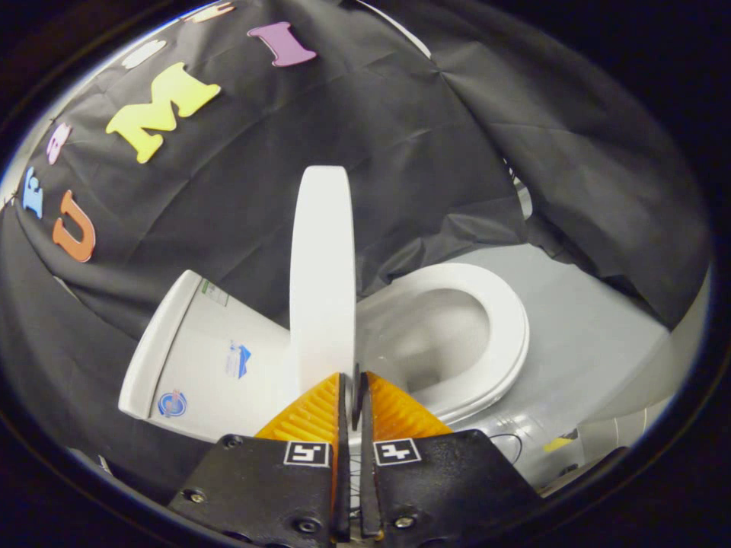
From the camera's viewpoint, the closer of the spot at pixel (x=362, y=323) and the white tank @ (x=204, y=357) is the white tank @ (x=204, y=357).
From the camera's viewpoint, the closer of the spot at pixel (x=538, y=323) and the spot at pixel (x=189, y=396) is the spot at pixel (x=189, y=396).
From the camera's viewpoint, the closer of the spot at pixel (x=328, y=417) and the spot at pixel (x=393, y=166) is the spot at pixel (x=328, y=417).
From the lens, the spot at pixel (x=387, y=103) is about 27.2 inches away.
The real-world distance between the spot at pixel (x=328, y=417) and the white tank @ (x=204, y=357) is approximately 14.6 inches.
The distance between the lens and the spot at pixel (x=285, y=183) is 31.9 inches.
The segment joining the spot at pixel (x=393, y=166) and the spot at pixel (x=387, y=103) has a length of 12.2 inches.
